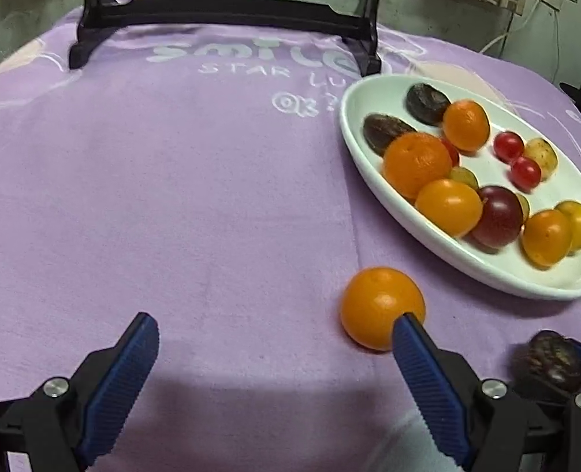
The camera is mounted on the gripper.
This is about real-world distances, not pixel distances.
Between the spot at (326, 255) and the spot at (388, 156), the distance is 8 cm.
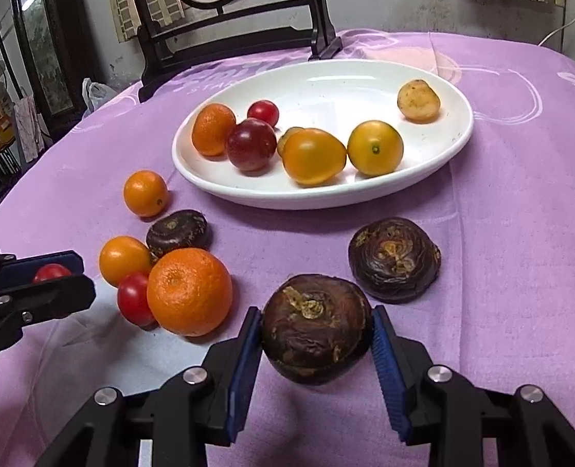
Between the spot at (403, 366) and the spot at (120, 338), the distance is 16 cm.
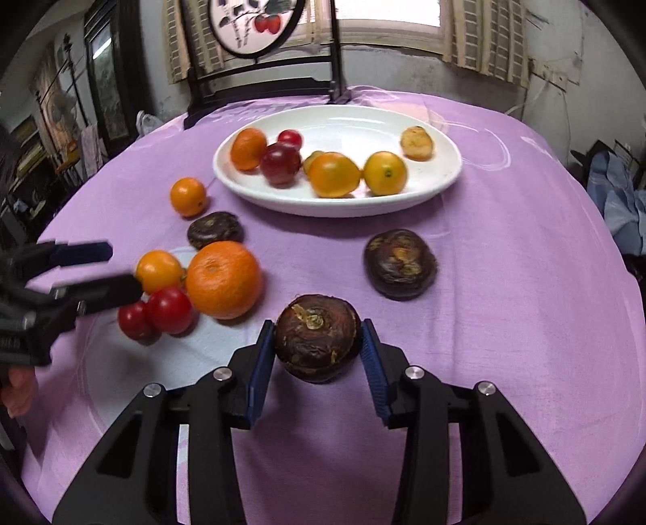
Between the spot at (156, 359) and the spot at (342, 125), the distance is 33 cm.
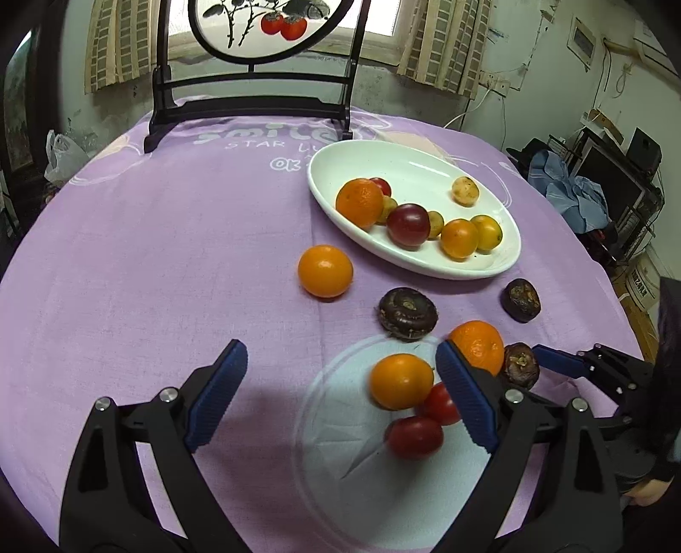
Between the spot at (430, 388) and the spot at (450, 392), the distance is 5 cm.
